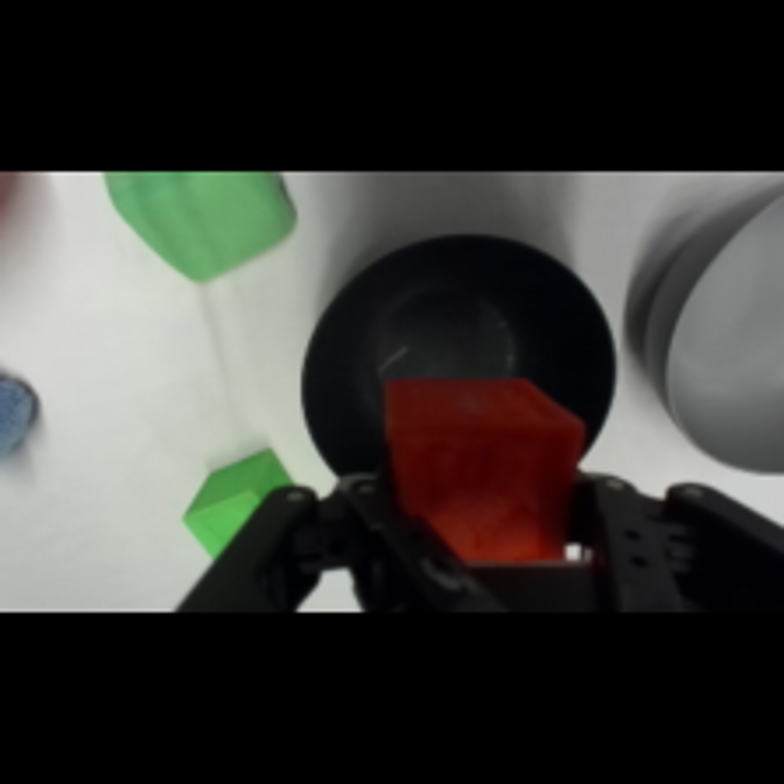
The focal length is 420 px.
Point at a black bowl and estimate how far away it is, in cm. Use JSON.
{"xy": [449, 306], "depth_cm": 27.9}
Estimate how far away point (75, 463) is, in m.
0.331
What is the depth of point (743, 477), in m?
0.338
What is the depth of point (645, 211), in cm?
25.9
